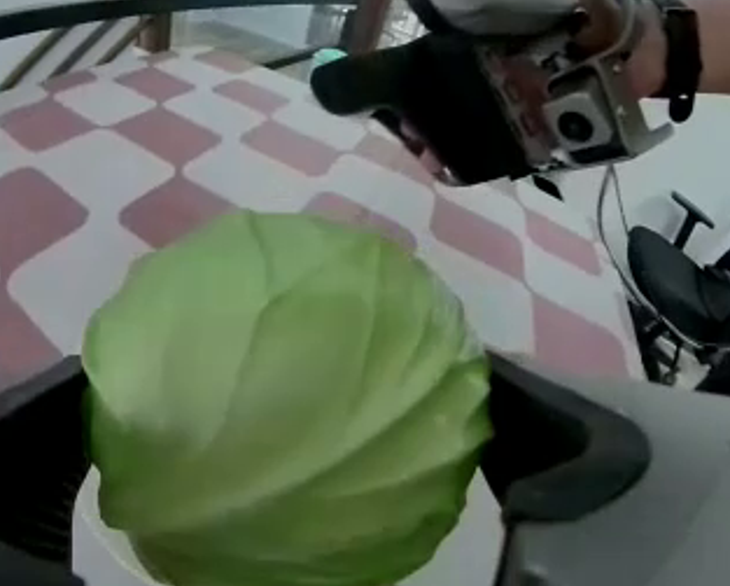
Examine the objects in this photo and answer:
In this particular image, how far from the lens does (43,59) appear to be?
101.4cm

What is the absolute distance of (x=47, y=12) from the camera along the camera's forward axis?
23.2 cm

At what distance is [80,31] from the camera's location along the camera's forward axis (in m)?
1.105

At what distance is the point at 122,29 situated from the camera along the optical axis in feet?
4.410

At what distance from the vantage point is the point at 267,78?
377mm

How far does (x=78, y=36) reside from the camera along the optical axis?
1.110m
